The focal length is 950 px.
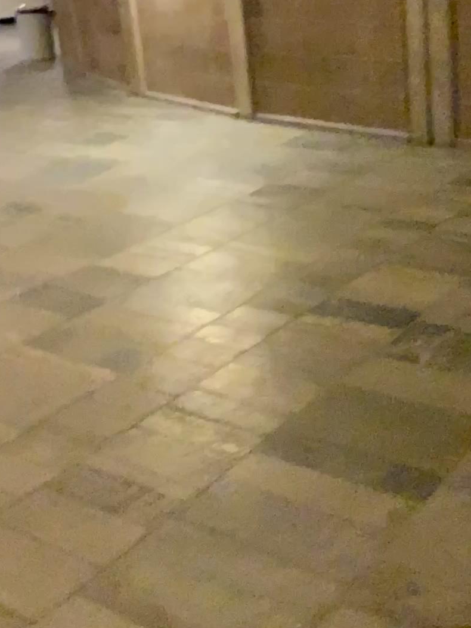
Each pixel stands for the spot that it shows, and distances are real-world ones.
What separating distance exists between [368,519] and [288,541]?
0.22m

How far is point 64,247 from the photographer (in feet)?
16.2

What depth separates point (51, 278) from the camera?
14.9 ft

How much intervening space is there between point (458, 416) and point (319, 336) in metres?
0.79

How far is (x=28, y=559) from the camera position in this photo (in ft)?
8.56

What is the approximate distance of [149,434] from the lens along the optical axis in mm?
3127

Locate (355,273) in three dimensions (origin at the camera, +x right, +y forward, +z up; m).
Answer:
(0.53, 4.19, 0.18)

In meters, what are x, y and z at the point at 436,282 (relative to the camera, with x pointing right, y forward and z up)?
(0.85, 4.00, 0.13)

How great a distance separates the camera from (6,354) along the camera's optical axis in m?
3.81

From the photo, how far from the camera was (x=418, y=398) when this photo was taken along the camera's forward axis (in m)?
3.13

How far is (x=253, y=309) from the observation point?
13.0 feet

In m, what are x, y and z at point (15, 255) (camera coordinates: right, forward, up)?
(-1.11, 4.89, 0.30)

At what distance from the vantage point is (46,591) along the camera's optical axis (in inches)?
97.7

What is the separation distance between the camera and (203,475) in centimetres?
288
